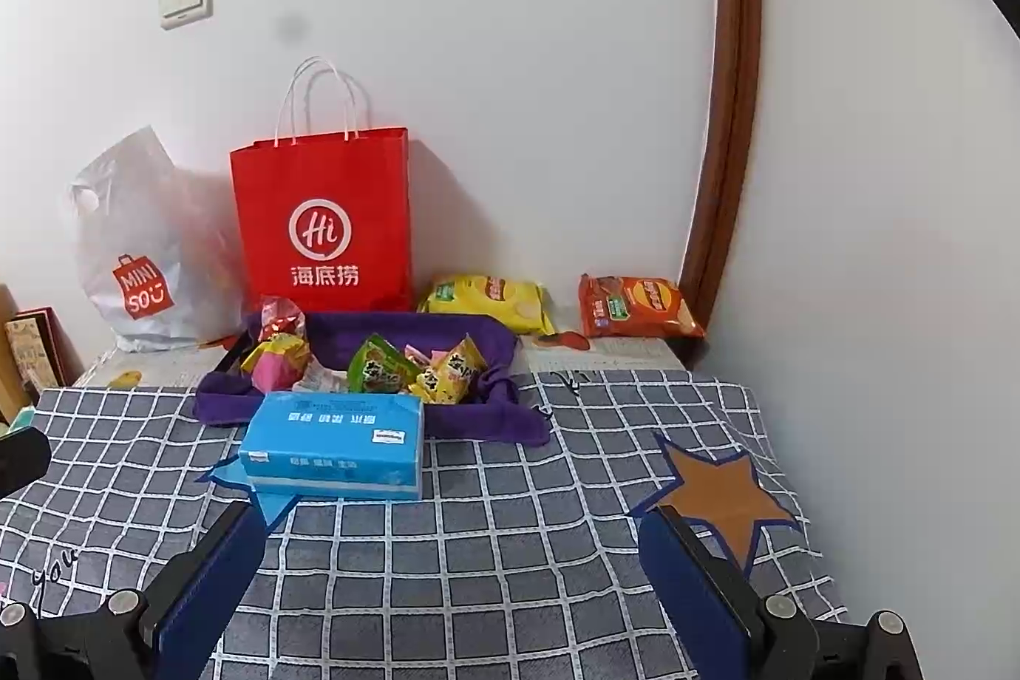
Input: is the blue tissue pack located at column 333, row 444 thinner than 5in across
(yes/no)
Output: yes
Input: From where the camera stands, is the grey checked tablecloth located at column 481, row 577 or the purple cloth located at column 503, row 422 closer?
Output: grey checked tablecloth
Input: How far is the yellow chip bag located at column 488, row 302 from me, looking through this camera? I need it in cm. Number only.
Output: 62.8
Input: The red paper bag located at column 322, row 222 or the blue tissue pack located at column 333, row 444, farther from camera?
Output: red paper bag
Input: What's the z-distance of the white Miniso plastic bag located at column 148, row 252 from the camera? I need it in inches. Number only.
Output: 19.2
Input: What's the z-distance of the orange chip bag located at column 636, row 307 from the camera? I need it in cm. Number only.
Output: 63.9
